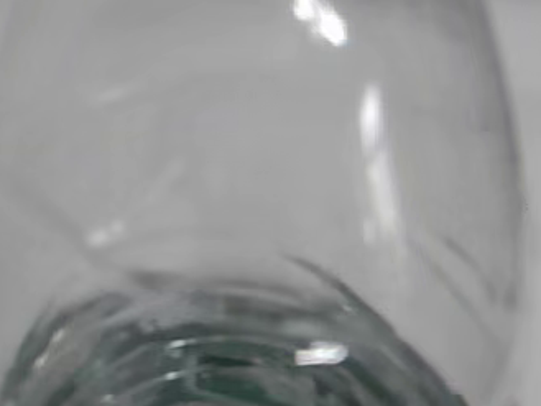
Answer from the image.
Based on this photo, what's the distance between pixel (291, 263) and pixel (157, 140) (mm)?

roughly 99 mm

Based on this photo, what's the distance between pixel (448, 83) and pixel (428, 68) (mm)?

roughly 17 mm

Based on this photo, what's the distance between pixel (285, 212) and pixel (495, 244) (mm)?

roughly 80 mm

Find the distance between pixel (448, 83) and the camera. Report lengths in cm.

roughly 42.7 cm

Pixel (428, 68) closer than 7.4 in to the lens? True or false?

false

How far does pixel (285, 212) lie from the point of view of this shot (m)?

roughly 0.316 m

